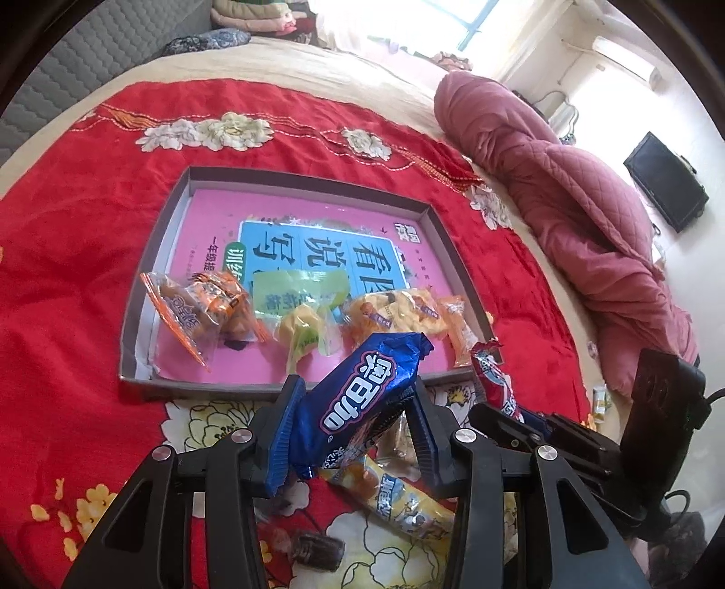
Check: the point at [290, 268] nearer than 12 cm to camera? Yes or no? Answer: no
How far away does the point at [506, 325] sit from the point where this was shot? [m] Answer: ~0.331 m
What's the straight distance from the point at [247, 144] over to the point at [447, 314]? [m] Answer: ~0.335 m
